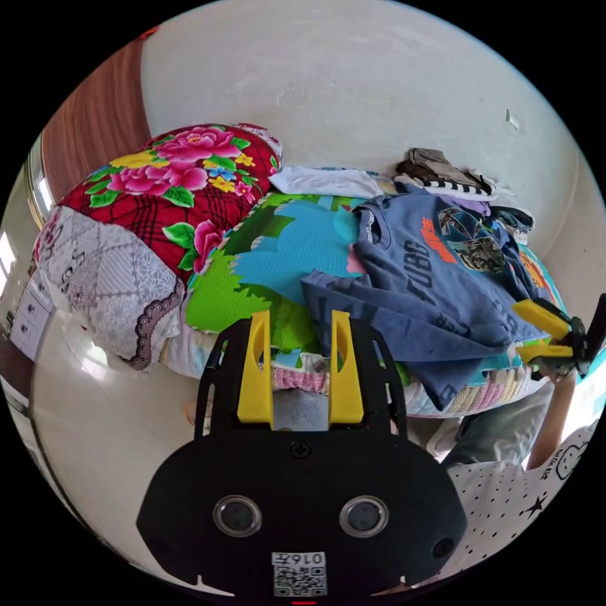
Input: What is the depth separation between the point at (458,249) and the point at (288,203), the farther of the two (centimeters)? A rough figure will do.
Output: 13 cm
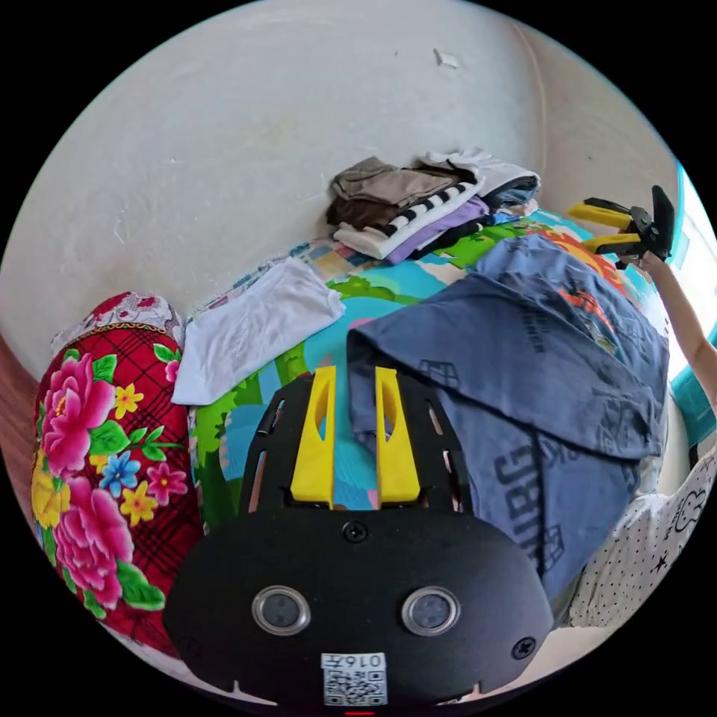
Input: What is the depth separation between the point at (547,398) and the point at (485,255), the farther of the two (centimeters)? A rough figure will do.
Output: 15 cm
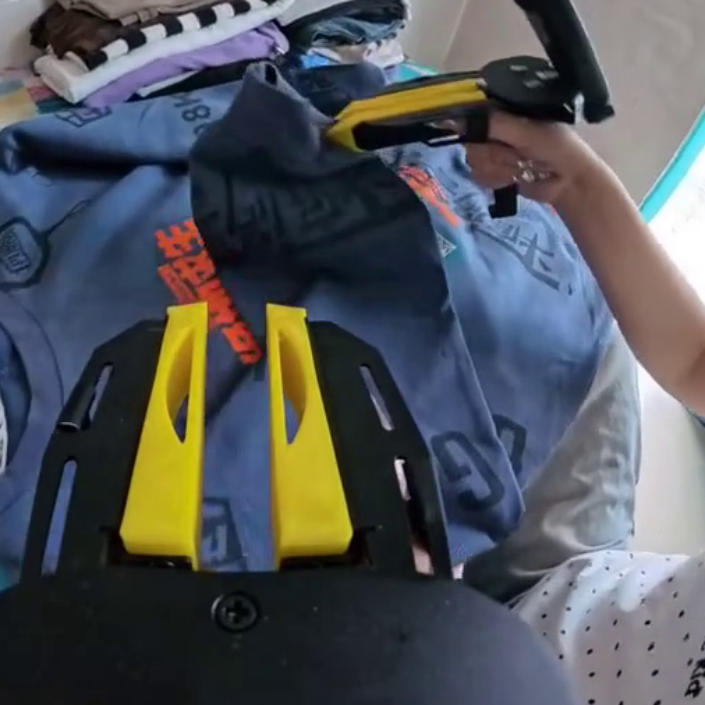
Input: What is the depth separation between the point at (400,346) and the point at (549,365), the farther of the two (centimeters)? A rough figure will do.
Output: 6 cm
